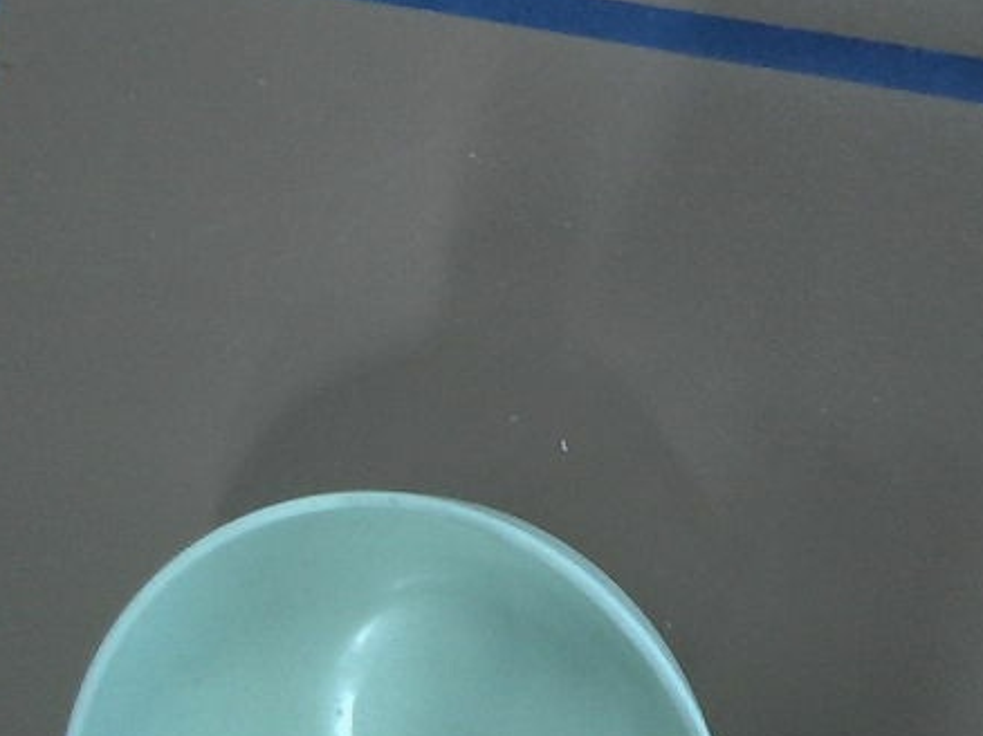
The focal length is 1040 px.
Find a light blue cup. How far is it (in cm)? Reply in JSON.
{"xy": [357, 665], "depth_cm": 24.4}
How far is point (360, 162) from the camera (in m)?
0.256
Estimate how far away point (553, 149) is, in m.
0.247
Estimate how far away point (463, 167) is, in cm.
25.1
